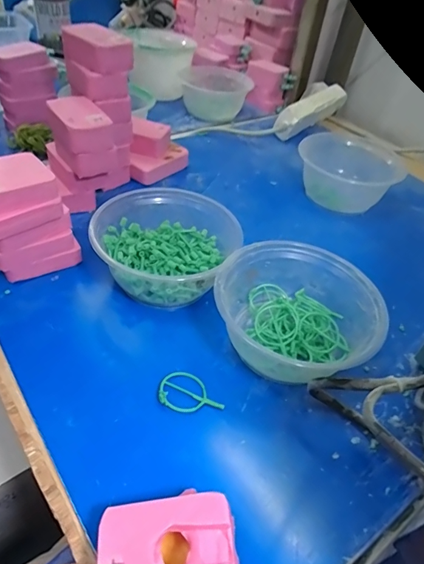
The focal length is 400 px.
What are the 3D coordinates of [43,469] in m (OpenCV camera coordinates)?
(-0.111, 0.123, 0.266)

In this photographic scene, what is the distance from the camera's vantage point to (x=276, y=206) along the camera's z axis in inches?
20.83

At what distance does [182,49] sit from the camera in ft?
2.344

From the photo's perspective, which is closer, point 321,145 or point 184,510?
point 184,510

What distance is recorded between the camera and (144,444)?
28.3 centimetres

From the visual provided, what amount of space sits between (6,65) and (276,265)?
466mm

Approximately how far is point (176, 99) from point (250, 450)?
2.182 feet

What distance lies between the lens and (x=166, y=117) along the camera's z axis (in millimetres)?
713

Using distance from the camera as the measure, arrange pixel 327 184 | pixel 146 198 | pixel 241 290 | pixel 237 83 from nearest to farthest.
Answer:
pixel 241 290 → pixel 146 198 → pixel 327 184 → pixel 237 83

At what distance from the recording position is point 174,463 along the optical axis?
0.277 metres

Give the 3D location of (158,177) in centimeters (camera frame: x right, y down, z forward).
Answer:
(-7.1, -13.8, 53.4)

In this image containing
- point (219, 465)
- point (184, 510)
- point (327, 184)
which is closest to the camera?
point (184, 510)

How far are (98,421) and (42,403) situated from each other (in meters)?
0.044

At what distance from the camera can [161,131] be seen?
531mm

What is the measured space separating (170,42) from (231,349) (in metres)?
0.636

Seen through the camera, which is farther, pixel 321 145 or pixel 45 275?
pixel 321 145

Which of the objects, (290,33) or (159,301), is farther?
(290,33)

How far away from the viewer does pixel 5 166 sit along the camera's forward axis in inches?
13.83

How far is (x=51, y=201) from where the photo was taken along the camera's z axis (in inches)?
13.79

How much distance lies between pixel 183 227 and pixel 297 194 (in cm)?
22.0

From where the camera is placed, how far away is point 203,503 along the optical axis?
0.708 feet

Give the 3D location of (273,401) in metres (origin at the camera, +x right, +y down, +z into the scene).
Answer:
(0.049, 0.094, 0.320)

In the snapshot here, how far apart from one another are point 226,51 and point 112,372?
2.238ft
